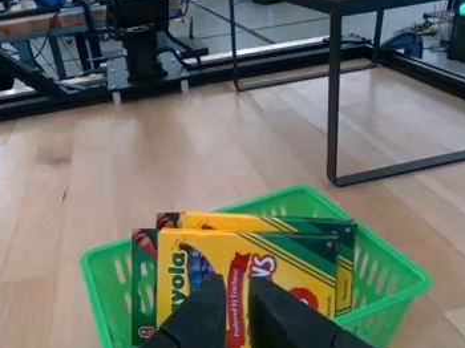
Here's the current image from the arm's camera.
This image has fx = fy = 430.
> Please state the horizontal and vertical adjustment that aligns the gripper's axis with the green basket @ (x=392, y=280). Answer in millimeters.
Move 87 millimeters to the right and 49 millimeters down.
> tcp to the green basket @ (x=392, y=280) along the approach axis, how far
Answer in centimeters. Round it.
10 centimeters in the pointing direction.
